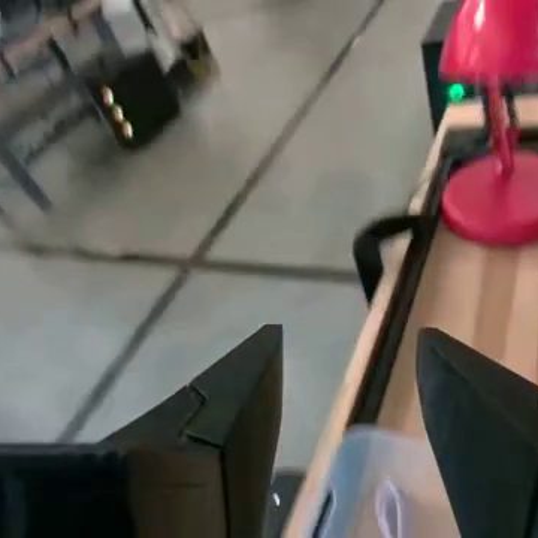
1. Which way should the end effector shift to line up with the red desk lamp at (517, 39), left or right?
right
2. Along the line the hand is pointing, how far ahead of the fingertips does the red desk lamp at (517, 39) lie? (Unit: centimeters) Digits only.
21.1
